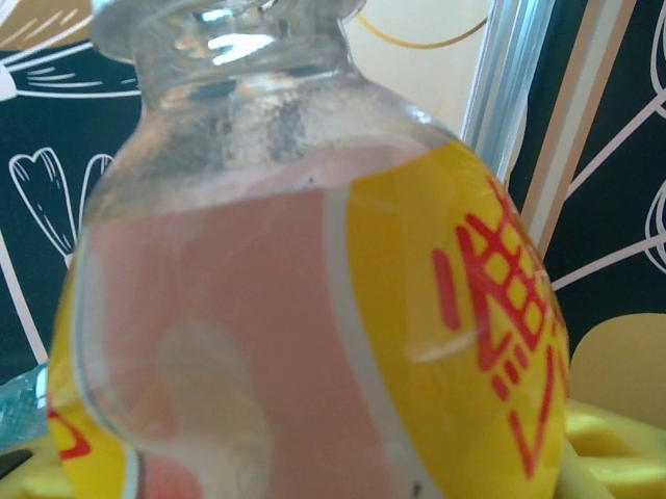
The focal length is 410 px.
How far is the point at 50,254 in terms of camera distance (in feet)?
1.155

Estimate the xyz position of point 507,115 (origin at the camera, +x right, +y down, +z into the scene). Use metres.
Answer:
(0.176, -0.139, 0.412)

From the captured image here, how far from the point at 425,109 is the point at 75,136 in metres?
0.316

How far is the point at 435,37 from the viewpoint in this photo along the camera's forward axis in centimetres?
38.6

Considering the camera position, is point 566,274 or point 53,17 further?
point 566,274

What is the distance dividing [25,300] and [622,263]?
512 mm

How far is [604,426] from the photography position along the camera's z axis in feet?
0.221

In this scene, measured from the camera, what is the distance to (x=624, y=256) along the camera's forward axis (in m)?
0.331

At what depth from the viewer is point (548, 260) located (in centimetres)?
39.6

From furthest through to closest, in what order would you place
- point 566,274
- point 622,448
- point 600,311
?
point 566,274 → point 600,311 → point 622,448

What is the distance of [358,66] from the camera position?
0.372m

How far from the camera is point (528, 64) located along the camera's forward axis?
0.391m

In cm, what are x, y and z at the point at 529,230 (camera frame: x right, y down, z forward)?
(19.9, -2.4, 41.5)

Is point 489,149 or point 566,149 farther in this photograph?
point 489,149

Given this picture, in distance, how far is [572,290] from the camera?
0.376 meters

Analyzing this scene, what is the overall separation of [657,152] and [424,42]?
0.215m

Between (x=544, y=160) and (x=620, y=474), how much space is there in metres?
0.393

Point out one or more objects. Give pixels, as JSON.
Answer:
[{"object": "pink-drink bottle", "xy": [313, 292]}]
